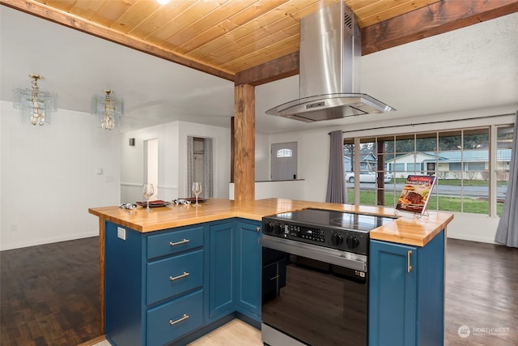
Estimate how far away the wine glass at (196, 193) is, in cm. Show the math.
Endpoints: (197, 181), (197, 205)
Actual span ~ 22.4 cm
Span in the image = 205 - 181 = 24 px
Focal length ~ 270 px
Distance from the camera = focal length * actual span / span in the image = 270 * 22.4 / 24 = 252.0 cm
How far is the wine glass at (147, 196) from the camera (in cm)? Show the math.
Endpoints: (149, 183), (146, 209)
Actual span ~ 21.0 cm
Span in the image = sqrt((149 - 146)**2 + (209 - 183)**2) = 26 px
Distance from the camera = focal length * actual span / span in the image = 270 * 21.0 / 26 = 218.1 cm
